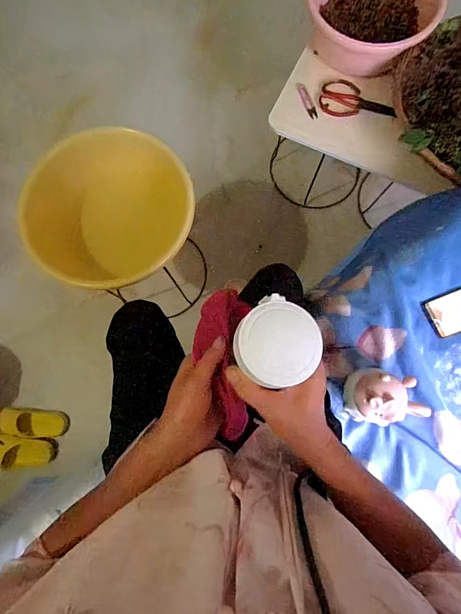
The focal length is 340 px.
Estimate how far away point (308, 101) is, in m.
0.877
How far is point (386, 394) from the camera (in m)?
0.535
